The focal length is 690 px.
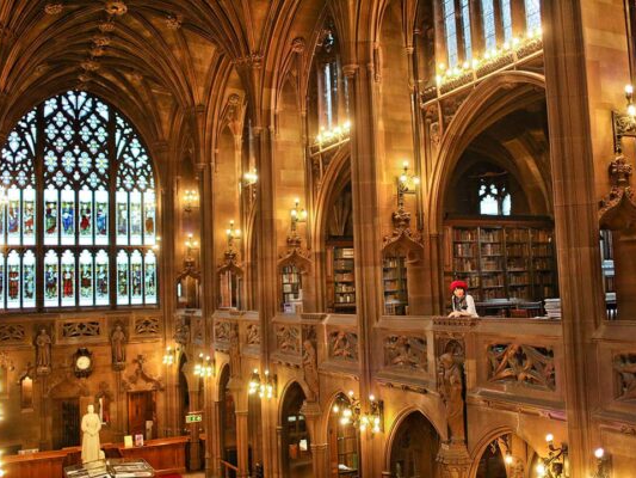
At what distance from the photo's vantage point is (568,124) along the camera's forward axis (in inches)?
347

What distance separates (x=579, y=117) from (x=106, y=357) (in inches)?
855

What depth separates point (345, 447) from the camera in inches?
764

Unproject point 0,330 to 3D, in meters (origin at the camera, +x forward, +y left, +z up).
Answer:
(24.50, 11.37, -3.27)

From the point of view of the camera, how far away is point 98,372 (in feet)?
85.3

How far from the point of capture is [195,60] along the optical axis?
883 inches

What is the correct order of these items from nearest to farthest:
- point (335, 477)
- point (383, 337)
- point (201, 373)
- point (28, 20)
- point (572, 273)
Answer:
point (572, 273)
point (383, 337)
point (335, 477)
point (28, 20)
point (201, 373)

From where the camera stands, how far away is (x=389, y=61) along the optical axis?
1450 centimetres

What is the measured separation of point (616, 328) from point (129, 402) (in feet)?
72.1

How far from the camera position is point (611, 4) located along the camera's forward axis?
30.7 ft

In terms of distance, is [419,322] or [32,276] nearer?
[419,322]

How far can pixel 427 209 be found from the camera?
13.9 m

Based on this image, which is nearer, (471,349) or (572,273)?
(572,273)

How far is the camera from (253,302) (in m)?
21.6

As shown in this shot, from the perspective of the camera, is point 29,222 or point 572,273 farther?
point 29,222

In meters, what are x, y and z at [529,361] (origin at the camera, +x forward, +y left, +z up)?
(9.36, -2.87, -1.66)

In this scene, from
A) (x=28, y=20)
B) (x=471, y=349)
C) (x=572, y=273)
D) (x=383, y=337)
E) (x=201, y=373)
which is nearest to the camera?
(x=572, y=273)

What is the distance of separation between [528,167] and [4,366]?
19009 millimetres

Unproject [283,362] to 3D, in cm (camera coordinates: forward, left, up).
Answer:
(1657, 84, -298)

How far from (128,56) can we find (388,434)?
1696 cm

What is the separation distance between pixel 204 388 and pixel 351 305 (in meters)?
6.63

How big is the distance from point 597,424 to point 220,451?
15.9 metres

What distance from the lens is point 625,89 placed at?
9156 mm
